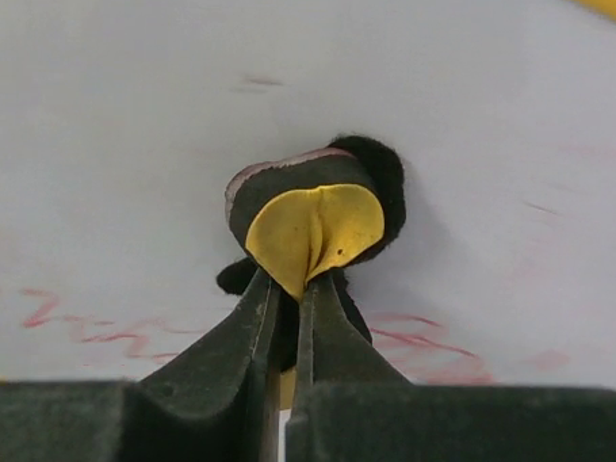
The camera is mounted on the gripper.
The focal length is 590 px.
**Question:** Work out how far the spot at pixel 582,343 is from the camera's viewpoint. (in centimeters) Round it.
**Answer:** 18

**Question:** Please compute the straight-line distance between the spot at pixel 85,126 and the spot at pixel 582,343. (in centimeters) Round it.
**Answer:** 16

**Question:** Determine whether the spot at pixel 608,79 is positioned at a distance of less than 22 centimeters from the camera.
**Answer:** yes

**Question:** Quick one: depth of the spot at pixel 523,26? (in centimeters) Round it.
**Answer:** 11

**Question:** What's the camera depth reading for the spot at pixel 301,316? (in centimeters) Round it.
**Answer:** 11

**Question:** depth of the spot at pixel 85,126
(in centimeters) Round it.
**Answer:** 16

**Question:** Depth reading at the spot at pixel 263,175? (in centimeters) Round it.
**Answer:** 13

